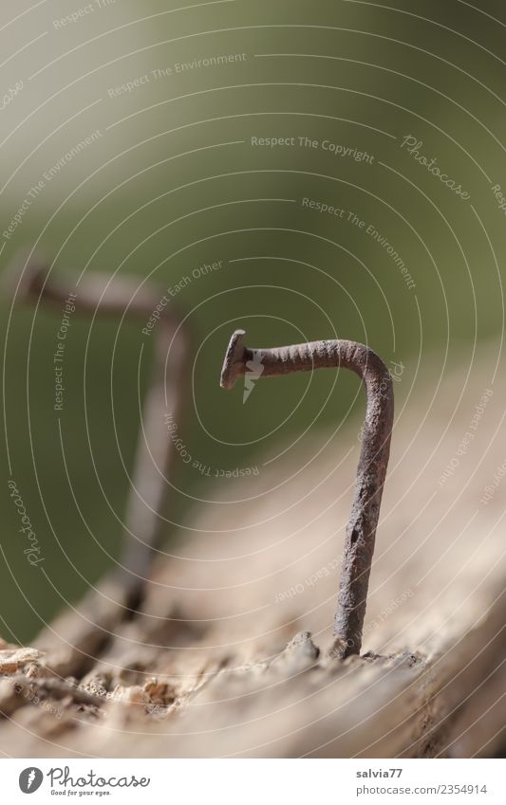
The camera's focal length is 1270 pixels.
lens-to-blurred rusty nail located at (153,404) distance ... 15.0 centimeters
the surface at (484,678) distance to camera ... 11.5 centimeters
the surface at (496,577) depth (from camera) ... 11.7 centimeters
